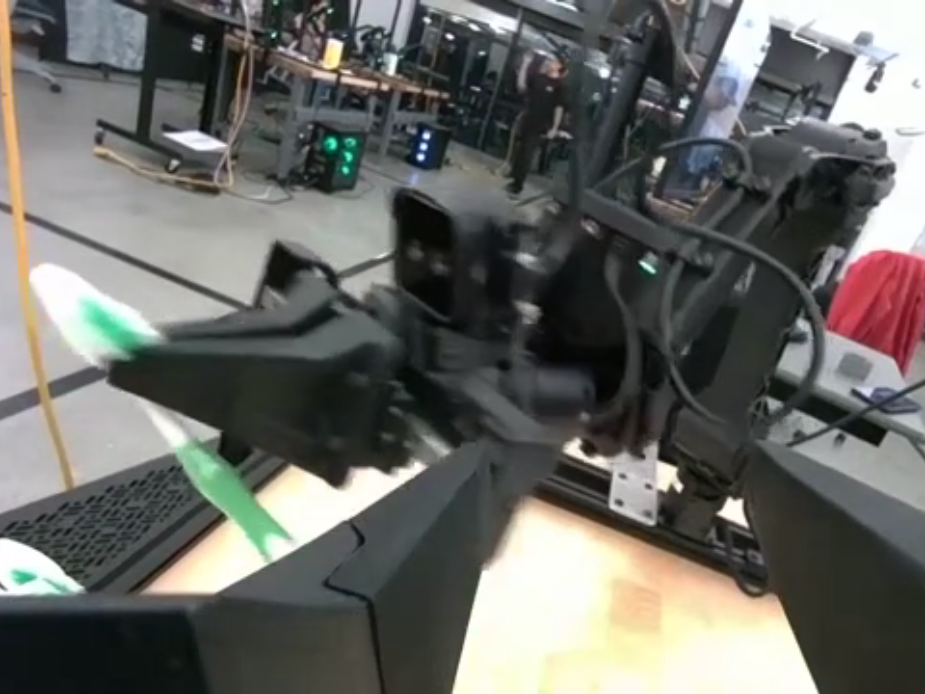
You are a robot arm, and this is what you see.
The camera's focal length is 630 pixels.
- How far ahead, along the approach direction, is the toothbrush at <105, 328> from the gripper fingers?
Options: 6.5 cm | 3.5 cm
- 6.5 cm
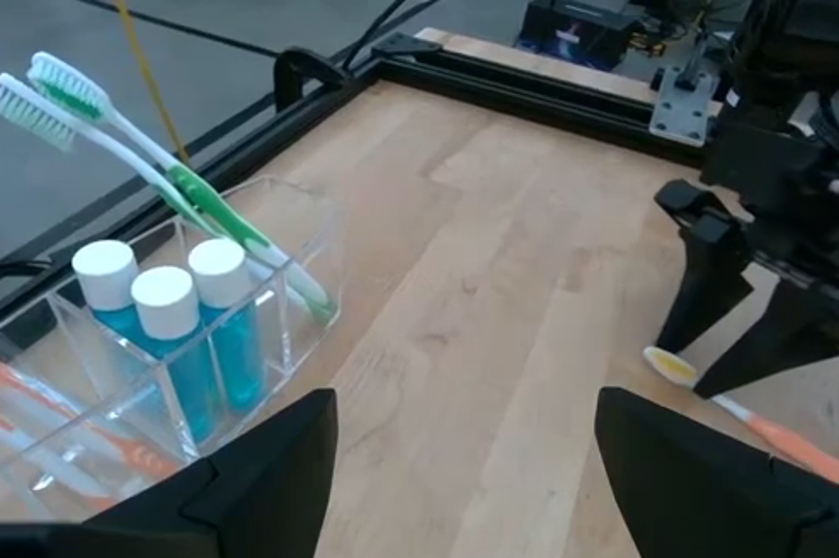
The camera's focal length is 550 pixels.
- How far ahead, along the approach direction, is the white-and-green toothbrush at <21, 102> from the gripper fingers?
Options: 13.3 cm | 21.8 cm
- 13.3 cm
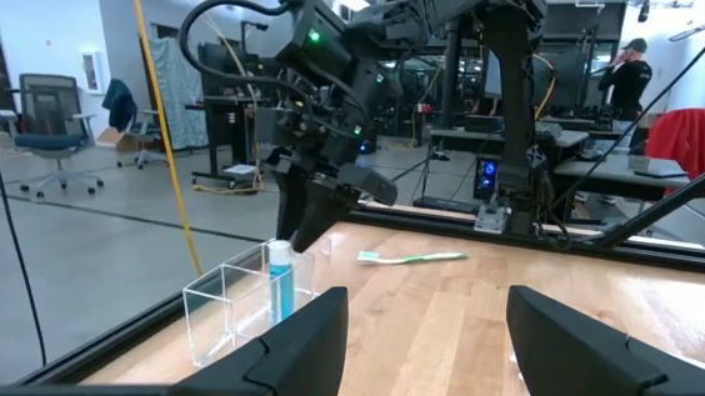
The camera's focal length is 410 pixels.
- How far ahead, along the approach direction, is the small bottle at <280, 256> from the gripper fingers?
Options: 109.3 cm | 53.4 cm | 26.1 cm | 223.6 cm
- 26.1 cm
